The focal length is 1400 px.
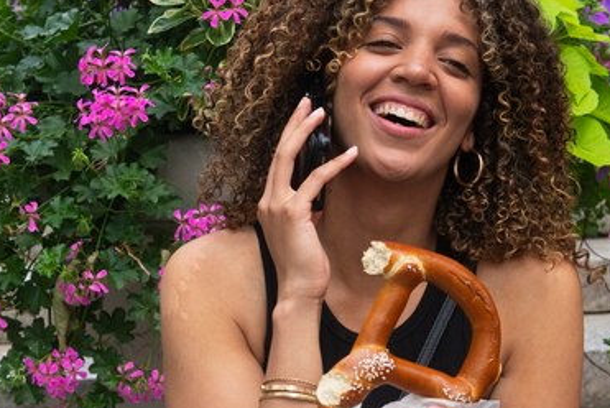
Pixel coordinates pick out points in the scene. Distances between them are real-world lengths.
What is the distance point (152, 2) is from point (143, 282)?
625 millimetres

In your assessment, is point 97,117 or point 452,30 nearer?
point 452,30

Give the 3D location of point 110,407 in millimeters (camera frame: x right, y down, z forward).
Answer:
(-428, 448, 3107)

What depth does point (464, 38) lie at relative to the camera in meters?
2.27

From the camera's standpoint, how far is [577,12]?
3.18 meters

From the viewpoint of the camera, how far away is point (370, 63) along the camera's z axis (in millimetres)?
2233

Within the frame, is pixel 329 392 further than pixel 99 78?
No

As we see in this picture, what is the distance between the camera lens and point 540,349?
2288mm

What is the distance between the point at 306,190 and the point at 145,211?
1011mm

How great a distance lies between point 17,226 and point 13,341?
0.86 feet

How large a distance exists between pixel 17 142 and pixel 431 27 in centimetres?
113

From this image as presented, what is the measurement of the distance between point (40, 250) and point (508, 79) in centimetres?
130

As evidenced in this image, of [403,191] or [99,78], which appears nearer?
[403,191]

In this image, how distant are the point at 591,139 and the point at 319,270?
1.07 m

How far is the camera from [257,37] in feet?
8.19

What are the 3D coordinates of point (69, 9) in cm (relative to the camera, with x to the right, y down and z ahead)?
(-53, -44, 324)

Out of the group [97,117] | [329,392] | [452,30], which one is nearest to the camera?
[329,392]

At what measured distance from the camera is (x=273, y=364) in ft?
6.72

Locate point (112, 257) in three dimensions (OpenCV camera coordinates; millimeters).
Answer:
(-406, 113, 2986)

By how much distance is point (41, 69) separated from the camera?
3145 millimetres

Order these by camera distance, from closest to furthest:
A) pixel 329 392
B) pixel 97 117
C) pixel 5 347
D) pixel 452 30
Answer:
1. pixel 329 392
2. pixel 452 30
3. pixel 97 117
4. pixel 5 347

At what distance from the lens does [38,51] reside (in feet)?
10.3

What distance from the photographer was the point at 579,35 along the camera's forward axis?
9.75 feet
